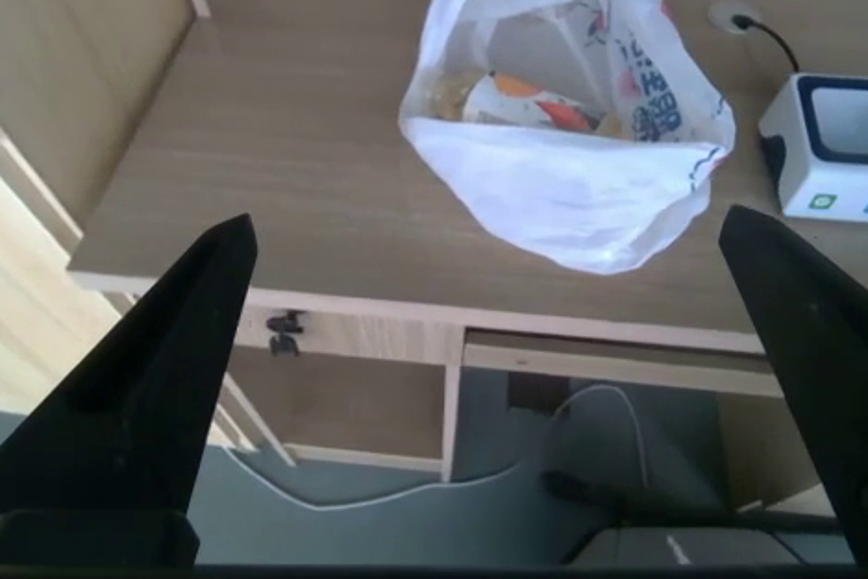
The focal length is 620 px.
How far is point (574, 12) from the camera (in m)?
0.57
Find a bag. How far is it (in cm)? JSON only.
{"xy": [546, 15], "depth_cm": 58.3}
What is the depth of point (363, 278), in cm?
47.0
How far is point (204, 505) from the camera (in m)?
1.04
